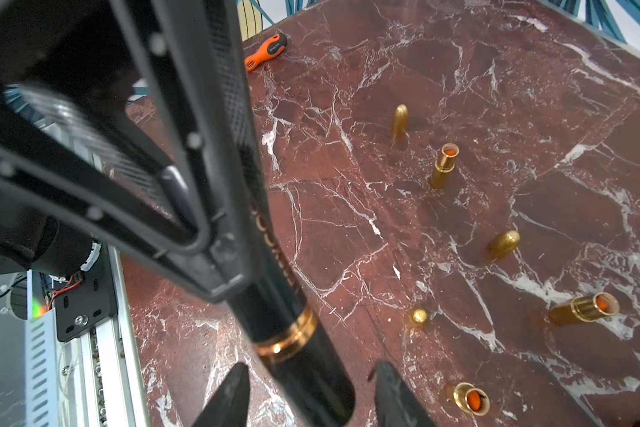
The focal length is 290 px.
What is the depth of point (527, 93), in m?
0.373
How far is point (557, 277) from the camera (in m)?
0.283
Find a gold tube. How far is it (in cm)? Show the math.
Position in the image: (586, 309)
Edges: (549, 317), (618, 302)
Size in pixels = √((618 - 549)² + (317 - 302)²) = 71 px
Actual size ≈ 5.6 cm
Distance from the camera = focal length · actual size / size in pixels = 290 · 5.6 / 71 = 22.9 cm
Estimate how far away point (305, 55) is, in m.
0.482
